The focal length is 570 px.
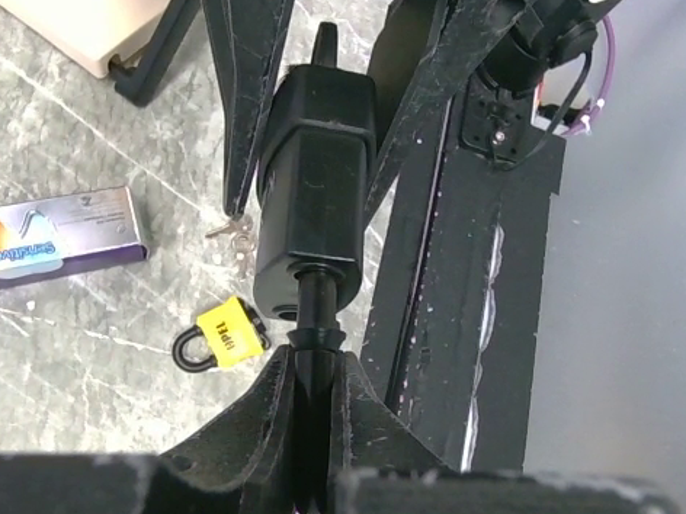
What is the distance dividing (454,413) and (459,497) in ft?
1.515

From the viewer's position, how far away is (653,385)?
0.526 m

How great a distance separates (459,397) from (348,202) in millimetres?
386

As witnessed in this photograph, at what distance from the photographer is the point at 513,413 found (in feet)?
1.585

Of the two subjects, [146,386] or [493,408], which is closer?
[146,386]

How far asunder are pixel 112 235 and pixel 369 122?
32.7 centimetres

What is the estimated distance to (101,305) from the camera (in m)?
0.434

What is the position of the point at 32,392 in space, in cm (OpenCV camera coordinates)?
(-22.4, 9.8, 40.4)

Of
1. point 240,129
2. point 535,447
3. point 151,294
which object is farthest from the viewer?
point 535,447

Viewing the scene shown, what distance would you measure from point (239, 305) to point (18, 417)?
0.175 metres

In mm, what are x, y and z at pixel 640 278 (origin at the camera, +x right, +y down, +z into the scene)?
(295, 21, 560)

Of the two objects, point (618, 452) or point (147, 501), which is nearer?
point (147, 501)

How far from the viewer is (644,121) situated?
0.626 metres

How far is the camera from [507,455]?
1.539ft

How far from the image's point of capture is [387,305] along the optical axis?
495mm

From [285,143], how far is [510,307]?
1.380 ft

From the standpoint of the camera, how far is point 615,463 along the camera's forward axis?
1.612 feet

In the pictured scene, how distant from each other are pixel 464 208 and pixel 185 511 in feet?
1.694

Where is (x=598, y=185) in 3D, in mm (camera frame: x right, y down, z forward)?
(260, -73, 582)

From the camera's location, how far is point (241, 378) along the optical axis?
44.2 cm

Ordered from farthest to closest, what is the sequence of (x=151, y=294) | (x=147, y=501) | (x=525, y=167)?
(x=525, y=167) > (x=151, y=294) > (x=147, y=501)

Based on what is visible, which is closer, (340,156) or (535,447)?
(340,156)

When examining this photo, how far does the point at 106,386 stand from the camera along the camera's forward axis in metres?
0.416
